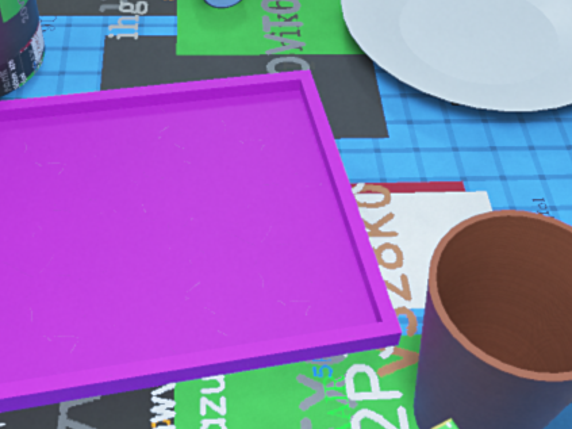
### How far does the cup at (519, 320) lie from the point of view of this shot, in m?
0.381 meters

### Which is at less depth: the surface at (10, 146) or the surface at (30, 299)?
the surface at (30, 299)

### Quick one: the tray at (100, 249) or the surface at (65, 23), which is farther out from the camera?
the surface at (65, 23)

### How far away does the surface at (319, 318) sit from the point where this was shot, in m?
0.423 meters

### how far apart the cup at (519, 320) and the tray at (100, 249)
Give it in m.
0.210 meters

